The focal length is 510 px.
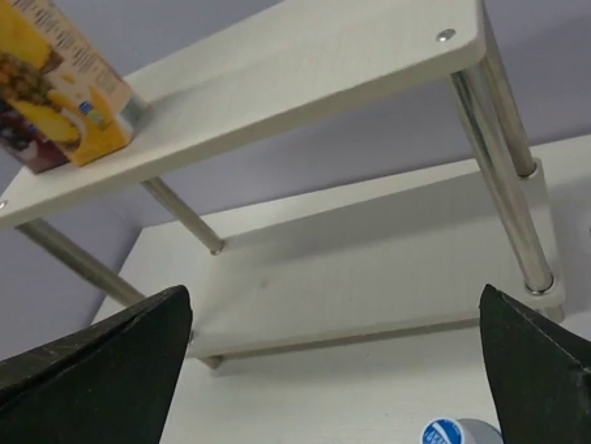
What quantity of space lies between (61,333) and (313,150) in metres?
0.56

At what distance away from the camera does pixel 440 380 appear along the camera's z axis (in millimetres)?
538

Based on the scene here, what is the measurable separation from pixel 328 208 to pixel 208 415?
35.5 centimetres

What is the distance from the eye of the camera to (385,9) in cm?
37.6

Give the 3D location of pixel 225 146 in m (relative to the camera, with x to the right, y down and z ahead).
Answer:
(-0.052, -0.056, 0.395)

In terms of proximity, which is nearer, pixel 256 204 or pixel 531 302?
pixel 531 302

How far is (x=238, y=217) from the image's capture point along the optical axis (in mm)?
952

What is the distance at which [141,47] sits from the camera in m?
0.75

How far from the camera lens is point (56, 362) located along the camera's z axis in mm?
92

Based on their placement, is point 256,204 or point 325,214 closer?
point 325,214

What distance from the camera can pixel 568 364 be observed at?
0.08 m

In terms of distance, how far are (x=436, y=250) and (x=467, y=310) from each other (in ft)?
0.30

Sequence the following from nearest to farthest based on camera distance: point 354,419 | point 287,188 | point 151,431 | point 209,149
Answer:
point 151,431 → point 209,149 → point 354,419 → point 287,188

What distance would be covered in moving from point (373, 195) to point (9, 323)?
2.079 ft

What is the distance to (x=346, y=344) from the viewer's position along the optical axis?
0.64 m

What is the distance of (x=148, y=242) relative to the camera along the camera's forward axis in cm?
106.7

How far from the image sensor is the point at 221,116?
40.6 centimetres

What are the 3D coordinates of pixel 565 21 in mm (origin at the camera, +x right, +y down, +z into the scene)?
(299, -223, 542)

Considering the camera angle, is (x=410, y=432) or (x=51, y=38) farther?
(x=410, y=432)

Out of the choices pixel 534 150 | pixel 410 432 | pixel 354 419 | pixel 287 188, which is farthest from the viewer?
pixel 287 188

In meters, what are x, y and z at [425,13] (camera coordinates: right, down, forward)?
(0.088, -0.141, 0.341)

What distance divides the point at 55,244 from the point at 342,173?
431 mm

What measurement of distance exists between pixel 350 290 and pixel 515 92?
32.7 cm
